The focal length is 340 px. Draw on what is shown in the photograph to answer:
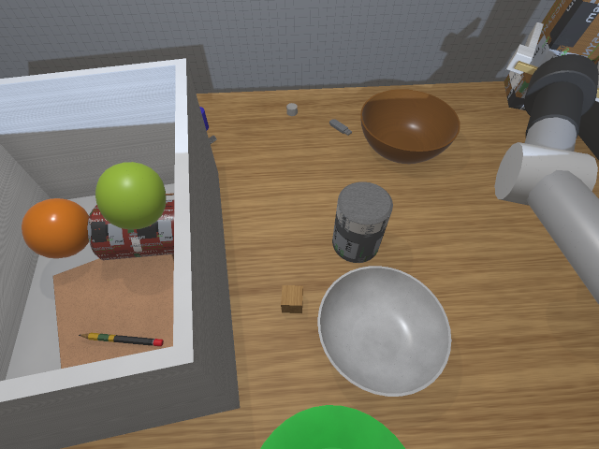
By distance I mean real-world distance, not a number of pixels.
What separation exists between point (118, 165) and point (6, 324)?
0.885 feet

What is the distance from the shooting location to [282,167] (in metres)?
0.650

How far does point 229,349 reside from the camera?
414 millimetres

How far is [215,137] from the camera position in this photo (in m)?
0.702

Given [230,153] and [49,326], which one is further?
[230,153]

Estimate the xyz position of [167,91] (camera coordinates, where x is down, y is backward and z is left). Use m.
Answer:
(-0.187, -0.482, 0.185)

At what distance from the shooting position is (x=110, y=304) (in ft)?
1.509

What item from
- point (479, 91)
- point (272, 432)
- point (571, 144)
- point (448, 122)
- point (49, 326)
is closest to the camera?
point (571, 144)

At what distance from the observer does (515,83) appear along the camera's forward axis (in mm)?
548

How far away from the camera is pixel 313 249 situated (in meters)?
0.546

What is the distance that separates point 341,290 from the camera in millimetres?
470

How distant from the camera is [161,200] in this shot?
1.348 ft

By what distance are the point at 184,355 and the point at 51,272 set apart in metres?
0.409

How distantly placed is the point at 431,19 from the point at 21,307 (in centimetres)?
93.9

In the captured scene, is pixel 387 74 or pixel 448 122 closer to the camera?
pixel 448 122

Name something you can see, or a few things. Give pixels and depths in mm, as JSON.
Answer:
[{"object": "bowl", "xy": [408, 125], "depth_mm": 699}, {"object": "block", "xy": [292, 298], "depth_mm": 466}, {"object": "pencil", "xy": [123, 339], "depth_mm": 422}, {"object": "can", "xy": [360, 221], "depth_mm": 443}]

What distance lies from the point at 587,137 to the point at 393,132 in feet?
1.239

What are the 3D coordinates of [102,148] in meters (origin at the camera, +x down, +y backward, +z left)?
(-0.119, -0.535, 0.306)
